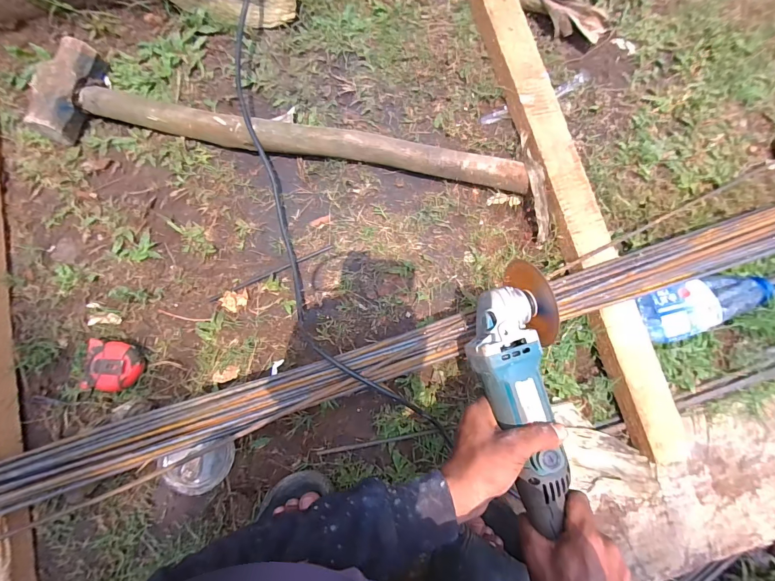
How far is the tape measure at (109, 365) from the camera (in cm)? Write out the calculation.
Opposite edges: (85, 365), (146, 365)
True size ≈ 7.8 cm
Size in pixels = 146 - 85 = 61 px
Focal length ≈ 360 px
Distance = focal length × true size / size in pixels = 360 × 7.8 / 61 = 46.0 cm
